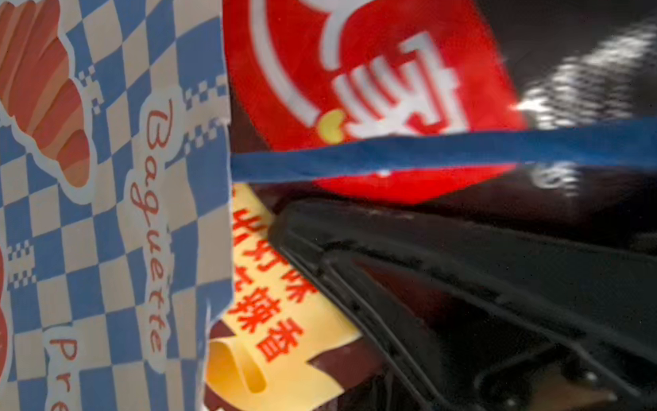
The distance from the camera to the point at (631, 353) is 106 millimeters.
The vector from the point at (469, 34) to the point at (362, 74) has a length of 21 millimeters.
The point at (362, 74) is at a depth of 116 millimeters.
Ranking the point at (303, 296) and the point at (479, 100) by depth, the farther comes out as the point at (303, 296).
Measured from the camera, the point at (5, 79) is 138 millimeters away.
